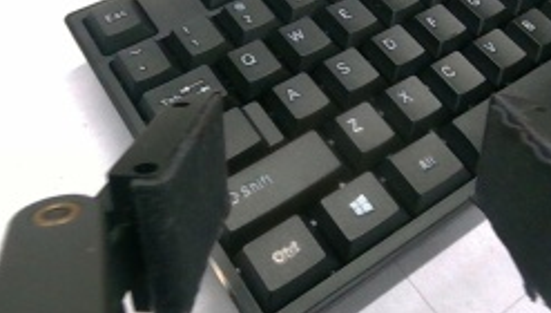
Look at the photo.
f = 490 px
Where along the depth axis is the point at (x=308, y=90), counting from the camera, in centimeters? 14.6 centimeters.
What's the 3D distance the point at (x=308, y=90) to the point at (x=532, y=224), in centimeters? 7.9 centimeters.
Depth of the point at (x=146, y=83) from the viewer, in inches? 6.0 inches.
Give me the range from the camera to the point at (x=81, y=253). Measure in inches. 2.7 inches.
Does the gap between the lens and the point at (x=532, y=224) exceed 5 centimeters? Yes.
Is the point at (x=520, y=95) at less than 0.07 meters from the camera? No.
